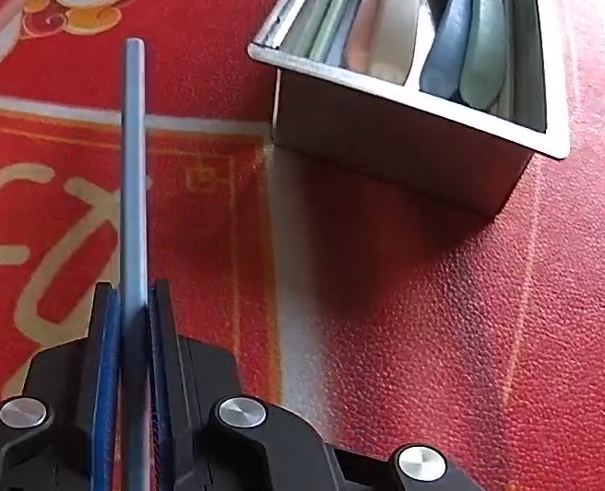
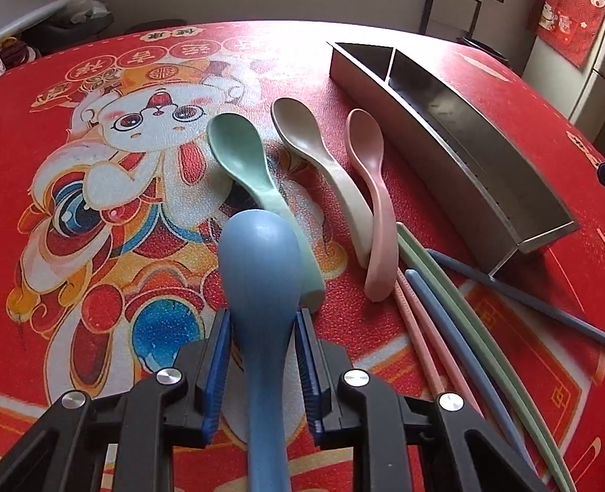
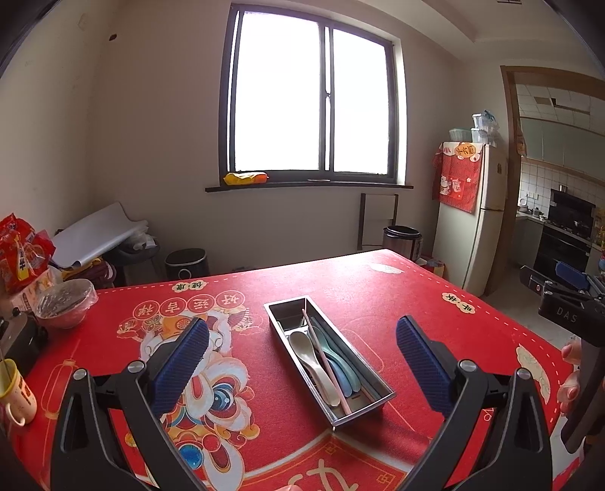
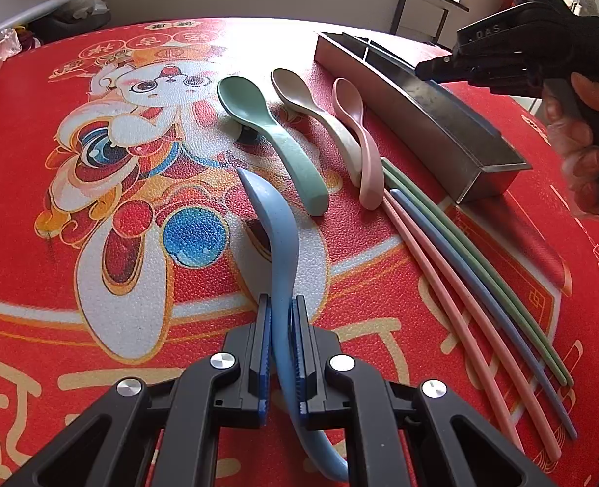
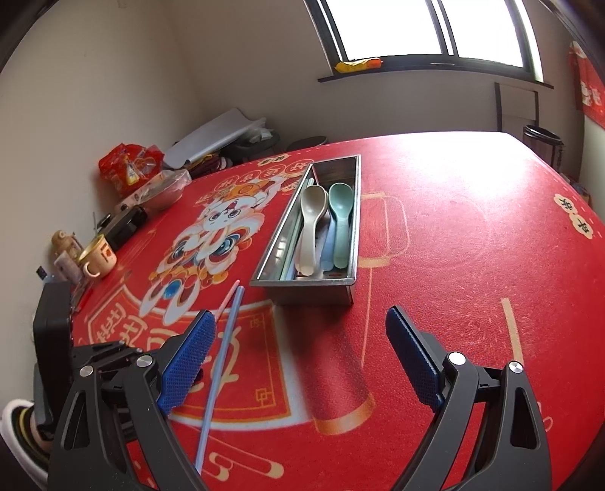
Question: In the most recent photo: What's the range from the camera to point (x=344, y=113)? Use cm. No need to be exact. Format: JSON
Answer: {"estimate_cm": 111}

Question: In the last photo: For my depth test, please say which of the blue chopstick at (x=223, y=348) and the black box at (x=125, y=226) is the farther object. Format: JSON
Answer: {"estimate": "black box"}

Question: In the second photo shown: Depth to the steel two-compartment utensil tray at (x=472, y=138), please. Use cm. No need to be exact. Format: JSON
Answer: {"estimate_cm": 25}

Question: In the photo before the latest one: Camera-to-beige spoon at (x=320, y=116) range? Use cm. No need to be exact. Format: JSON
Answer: {"estimate_cm": 21}

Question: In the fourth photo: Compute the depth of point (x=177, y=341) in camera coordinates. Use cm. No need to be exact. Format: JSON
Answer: {"estimate_cm": 11}

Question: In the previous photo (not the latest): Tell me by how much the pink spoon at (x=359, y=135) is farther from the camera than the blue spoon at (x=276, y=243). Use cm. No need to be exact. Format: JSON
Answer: {"estimate_cm": 7}

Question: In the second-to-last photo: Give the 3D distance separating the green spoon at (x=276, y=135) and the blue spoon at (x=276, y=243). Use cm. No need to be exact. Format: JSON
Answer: {"estimate_cm": 8}

